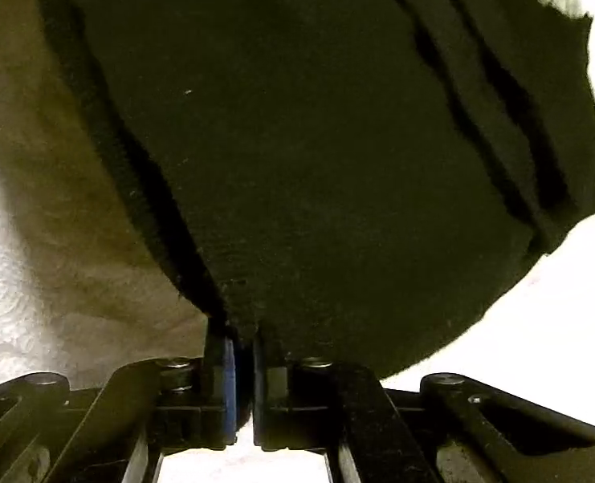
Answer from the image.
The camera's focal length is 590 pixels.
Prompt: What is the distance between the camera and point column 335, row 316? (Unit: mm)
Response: Estimated at 306 millimetres.

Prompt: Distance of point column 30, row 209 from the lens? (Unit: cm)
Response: Approximately 24.4 centimetres.

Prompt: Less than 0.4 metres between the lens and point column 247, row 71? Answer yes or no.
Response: yes

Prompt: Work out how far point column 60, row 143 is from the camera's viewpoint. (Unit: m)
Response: Roughly 0.255 metres from the viewpoint.

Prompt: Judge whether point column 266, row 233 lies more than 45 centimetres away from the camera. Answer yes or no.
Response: no

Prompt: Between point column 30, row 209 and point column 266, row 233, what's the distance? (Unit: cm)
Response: The distance is about 11.6 centimetres.

